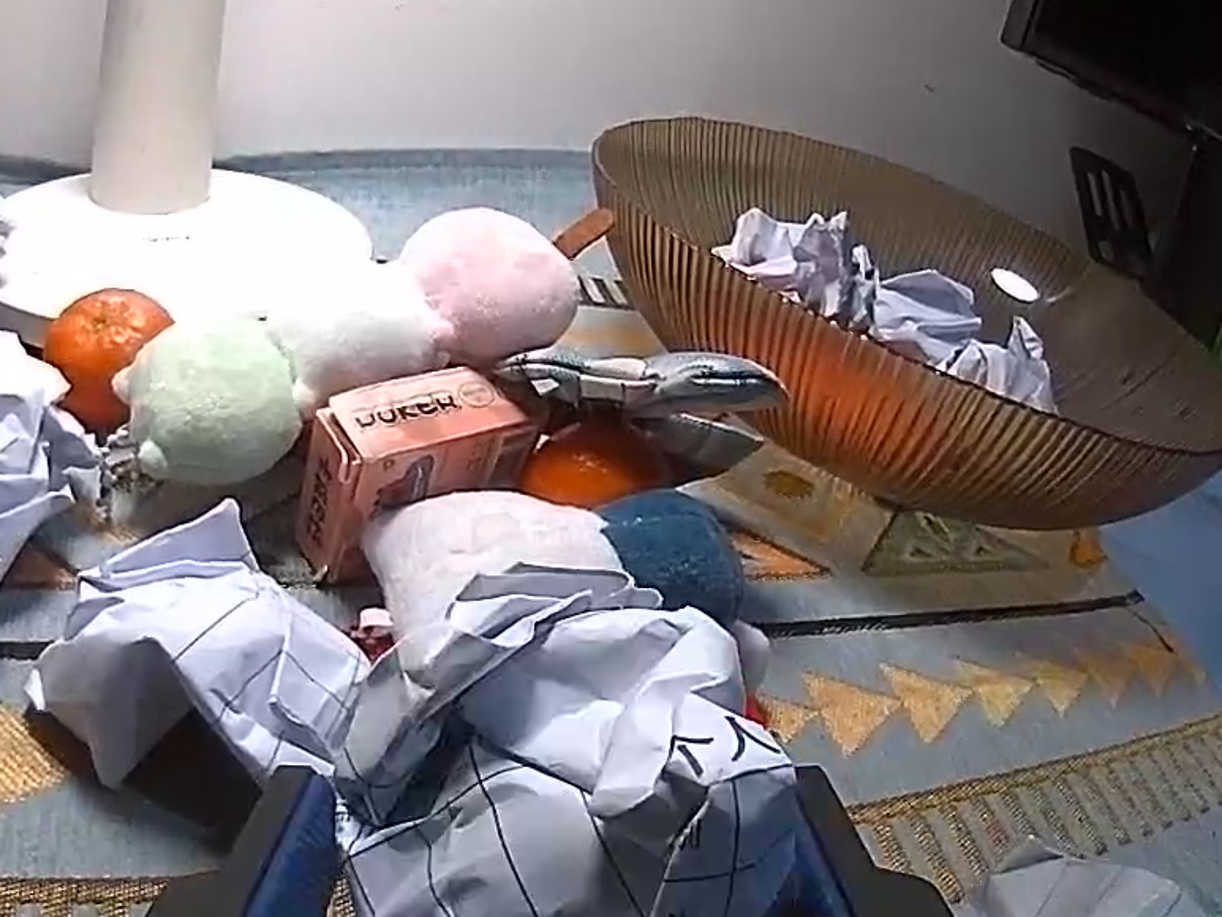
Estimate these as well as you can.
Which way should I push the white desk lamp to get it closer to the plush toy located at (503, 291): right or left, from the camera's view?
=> right
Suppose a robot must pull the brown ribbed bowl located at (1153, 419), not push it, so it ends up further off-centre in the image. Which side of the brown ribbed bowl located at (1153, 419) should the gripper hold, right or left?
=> right
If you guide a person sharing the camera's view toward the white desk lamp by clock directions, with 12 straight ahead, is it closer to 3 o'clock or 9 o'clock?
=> 9 o'clock
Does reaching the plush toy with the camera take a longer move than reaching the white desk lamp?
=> no
